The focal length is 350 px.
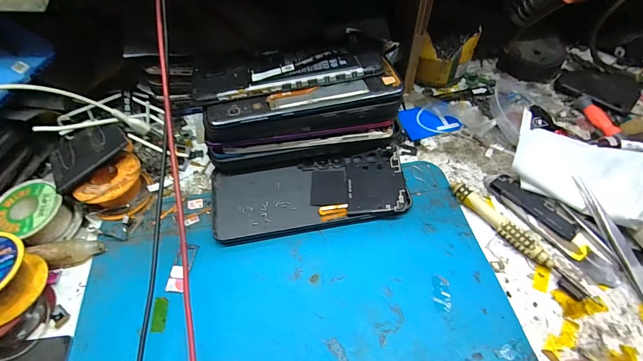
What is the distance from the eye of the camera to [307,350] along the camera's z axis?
0.761 ft

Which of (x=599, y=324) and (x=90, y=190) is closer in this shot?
(x=599, y=324)

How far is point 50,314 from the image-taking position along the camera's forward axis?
0.819 feet

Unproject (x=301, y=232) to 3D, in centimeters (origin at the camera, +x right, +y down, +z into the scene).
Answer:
(-1.6, 4.3, 28.7)

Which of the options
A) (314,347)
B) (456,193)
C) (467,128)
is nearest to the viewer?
(314,347)

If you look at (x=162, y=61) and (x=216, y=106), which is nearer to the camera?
(x=162, y=61)

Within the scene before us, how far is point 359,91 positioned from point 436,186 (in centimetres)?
10.9

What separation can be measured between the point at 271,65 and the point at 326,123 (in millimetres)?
71

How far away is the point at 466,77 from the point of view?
39.8cm

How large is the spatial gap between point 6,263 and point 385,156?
0.282 m

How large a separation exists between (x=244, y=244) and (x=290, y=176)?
72mm

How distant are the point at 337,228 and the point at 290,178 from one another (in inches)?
2.48

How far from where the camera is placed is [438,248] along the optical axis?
0.274m

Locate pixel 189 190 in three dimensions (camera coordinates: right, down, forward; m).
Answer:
(-0.118, 0.009, 0.316)

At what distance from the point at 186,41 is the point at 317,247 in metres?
0.242

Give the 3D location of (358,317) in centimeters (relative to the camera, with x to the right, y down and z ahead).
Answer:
(2.5, 9.5, 24.3)

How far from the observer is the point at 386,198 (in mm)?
285

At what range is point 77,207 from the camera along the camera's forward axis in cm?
29.8

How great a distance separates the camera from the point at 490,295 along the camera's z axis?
0.824ft

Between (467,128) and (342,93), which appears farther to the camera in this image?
(467,128)

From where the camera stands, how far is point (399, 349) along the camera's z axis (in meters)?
0.231

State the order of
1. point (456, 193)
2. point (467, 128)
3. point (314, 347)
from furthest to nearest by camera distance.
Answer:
point (467, 128), point (456, 193), point (314, 347)

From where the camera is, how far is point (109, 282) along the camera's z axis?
10.35 inches
